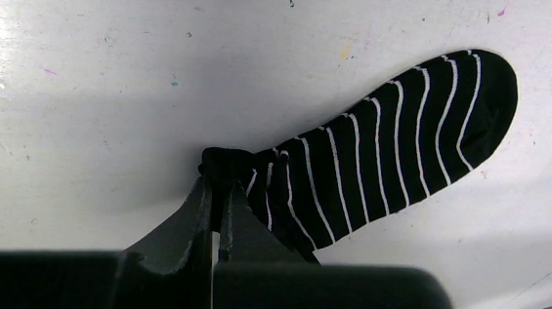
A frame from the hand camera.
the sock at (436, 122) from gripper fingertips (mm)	104
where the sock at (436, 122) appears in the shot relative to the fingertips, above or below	above
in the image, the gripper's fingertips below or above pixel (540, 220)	above
